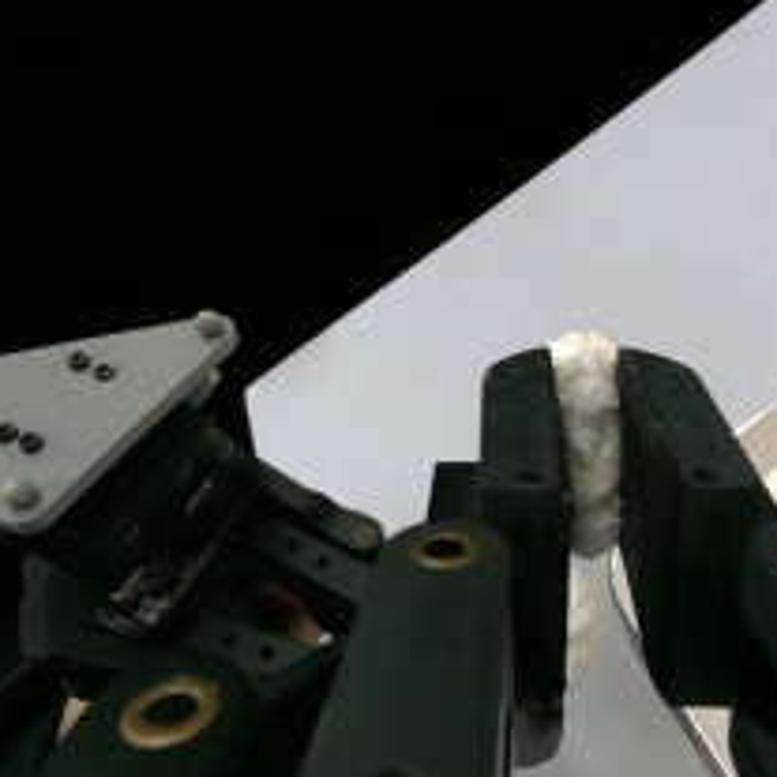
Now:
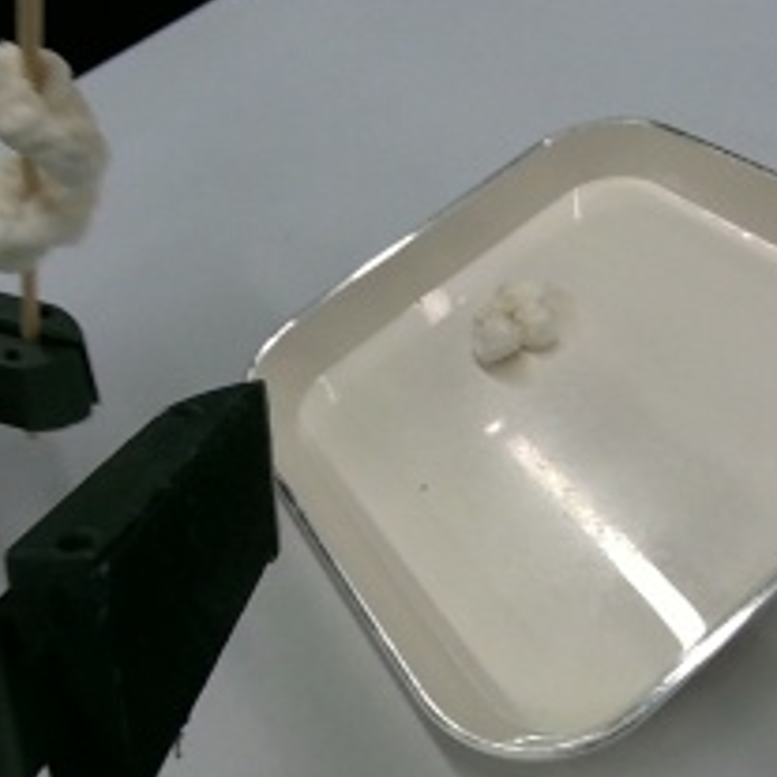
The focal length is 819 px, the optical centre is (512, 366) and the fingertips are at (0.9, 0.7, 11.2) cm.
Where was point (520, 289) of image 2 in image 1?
out of view
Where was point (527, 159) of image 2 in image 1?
out of view
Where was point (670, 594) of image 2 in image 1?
out of view
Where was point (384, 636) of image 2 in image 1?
out of view
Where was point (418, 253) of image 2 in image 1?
[766, 431]
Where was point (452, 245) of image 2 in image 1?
out of view
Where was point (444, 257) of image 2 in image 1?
out of view
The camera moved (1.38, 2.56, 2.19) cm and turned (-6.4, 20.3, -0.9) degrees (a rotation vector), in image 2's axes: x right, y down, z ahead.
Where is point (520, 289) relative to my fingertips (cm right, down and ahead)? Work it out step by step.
Match in image 1: out of view, so can't triangulate
Depth by eye ≈ 22.4 cm
Right of the camera = (x - centre x) × depth / focal length = (520 - 512) × 22.4 / 819 = 0.2 cm
Down from the camera = (y - centre y) × depth / focal length = (289 - 366) × 22.4 / 819 = -2.1 cm
Offset = (right, down, depth) - fingertips = (0.2, -2.1, 22.4) - (0.9, 0.7, 11.2) = (-0.7, -2.8, 11.2) cm
Would the fingertips close on that exact spot? no
